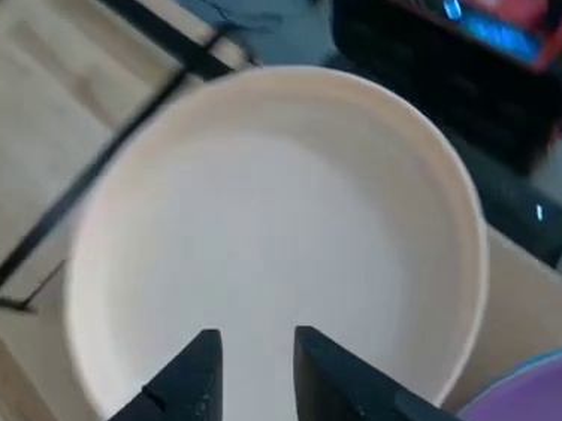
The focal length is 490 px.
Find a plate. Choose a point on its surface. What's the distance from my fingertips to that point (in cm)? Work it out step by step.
Where the fingertips would meet: at (259, 349), depth ≈ 10.9 cm
Plate: at (281, 215), depth ≈ 24.1 cm
Ahead = object depth - fingertip depth = 24.1 - 10.9 = 13.2 cm
Right of the fingertips ≈ 2.4 cm
Down from the fingertips ≈ -4.4 cm
Distance = sqrt(ahead^2 + right^2 + down^2) = sqrt(13.2^2 + 2.4^2 + (-4.4)^2) = 14.1 cm
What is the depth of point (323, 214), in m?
0.234
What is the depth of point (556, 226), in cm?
66.2
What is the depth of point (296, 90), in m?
0.222
